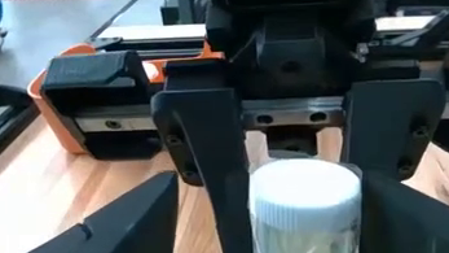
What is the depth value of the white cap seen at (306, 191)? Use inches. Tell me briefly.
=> The estimated depth of the white cap seen at (306, 191) from the camera is 3.7 inches.
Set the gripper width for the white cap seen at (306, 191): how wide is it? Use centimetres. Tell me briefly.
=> In reality, the white cap seen at (306, 191) is 2.5 centimetres wide.
